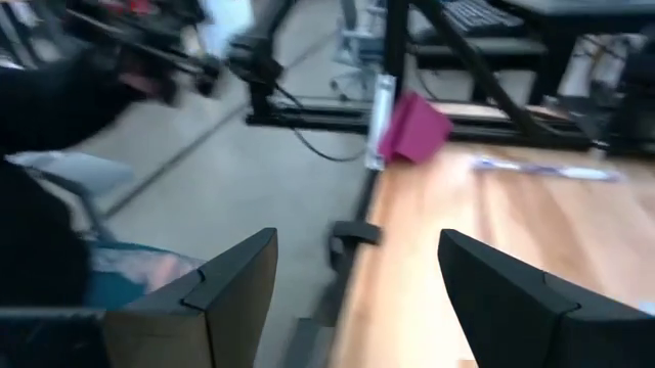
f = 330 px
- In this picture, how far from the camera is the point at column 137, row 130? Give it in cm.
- About 264.4 cm.
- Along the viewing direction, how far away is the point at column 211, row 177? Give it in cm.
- Close to 203.5 cm.
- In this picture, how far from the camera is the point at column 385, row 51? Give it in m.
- Its depth is about 0.504 m.
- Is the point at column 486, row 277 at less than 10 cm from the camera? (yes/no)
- yes
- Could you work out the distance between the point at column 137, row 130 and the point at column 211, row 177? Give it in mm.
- I get 1085 mm.
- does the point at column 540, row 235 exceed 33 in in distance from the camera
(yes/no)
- no
